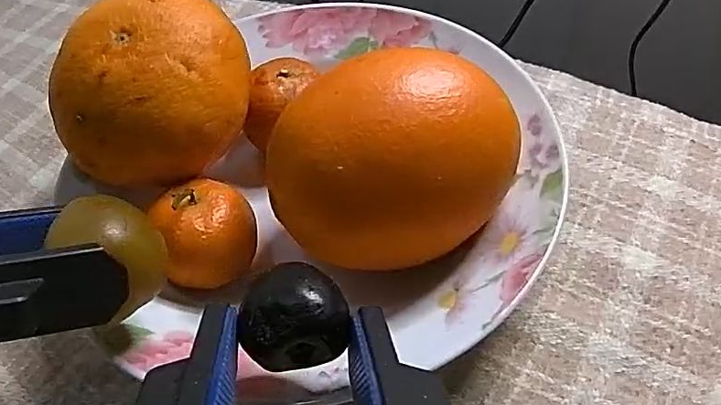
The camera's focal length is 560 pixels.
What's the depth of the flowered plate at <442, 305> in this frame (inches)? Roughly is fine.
6 in
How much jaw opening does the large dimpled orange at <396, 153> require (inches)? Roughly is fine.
3 in
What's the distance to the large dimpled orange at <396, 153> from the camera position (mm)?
138 mm
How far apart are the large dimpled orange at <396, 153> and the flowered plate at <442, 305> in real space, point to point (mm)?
46 mm
